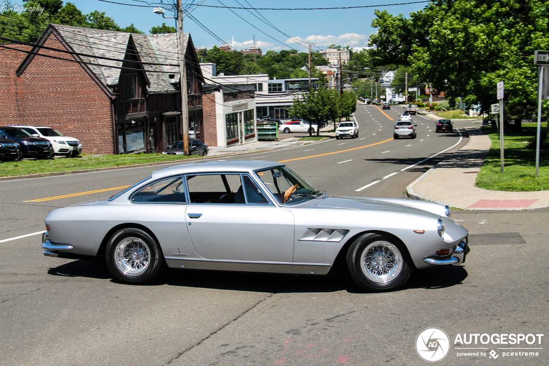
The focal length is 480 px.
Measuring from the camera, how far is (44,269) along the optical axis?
647cm

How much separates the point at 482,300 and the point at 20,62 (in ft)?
109

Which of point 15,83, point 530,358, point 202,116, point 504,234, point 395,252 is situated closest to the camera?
point 530,358

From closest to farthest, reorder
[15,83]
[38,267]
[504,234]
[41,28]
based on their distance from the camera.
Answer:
[38,267] < [504,234] < [15,83] < [41,28]

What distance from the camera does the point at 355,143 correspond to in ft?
138

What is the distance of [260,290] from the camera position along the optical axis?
5512 millimetres

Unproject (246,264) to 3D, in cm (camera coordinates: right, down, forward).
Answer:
(-32, 92, 536)

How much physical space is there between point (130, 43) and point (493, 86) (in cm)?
2455

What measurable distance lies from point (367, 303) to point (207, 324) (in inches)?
64.8

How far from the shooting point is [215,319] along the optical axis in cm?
468

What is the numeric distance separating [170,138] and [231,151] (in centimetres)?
548

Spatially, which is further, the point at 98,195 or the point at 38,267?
the point at 98,195

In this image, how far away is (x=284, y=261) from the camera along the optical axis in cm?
523

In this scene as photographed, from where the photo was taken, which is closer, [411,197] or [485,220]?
[485,220]

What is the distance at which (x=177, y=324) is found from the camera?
15.0ft

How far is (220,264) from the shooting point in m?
5.44

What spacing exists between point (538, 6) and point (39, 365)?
19226 millimetres

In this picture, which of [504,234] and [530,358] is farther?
[504,234]

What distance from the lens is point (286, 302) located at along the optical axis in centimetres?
507

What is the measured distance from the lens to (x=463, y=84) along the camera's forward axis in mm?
19516

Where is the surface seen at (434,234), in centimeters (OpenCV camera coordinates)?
(169, 54, 503)

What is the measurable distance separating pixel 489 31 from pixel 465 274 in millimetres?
15984

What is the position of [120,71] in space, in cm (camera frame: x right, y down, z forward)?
(-1016, -734, 3141)
